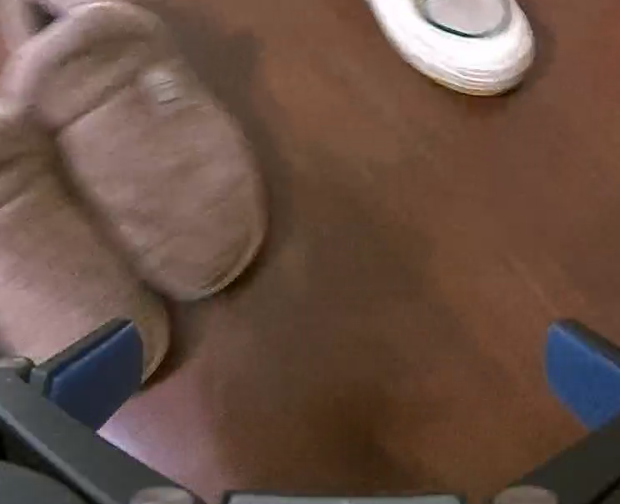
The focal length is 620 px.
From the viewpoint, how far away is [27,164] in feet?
1.26

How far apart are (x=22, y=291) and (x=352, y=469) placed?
259 mm

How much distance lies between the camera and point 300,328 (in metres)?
0.45

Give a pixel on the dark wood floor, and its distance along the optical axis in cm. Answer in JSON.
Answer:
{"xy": [444, 221], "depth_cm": 45.5}

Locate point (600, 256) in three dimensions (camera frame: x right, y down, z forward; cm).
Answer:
(21.9, 0.7, 43.6)

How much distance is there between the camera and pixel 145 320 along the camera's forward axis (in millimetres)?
438

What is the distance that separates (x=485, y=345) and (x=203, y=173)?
0.23 m

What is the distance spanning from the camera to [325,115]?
48.5 centimetres

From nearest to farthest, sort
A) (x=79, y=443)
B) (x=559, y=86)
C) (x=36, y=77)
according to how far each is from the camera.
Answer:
(x=79, y=443) < (x=36, y=77) < (x=559, y=86)

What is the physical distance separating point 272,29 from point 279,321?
246 mm

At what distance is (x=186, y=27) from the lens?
0.52 m

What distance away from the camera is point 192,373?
448mm

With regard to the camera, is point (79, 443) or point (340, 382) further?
point (340, 382)

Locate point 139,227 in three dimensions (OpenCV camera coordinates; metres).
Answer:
(-0.118, -0.015, 0.419)

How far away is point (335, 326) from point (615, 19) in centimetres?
36.2

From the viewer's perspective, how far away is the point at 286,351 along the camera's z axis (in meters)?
0.45

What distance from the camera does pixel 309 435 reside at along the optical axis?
1.412 ft

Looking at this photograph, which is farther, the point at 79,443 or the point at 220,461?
the point at 220,461
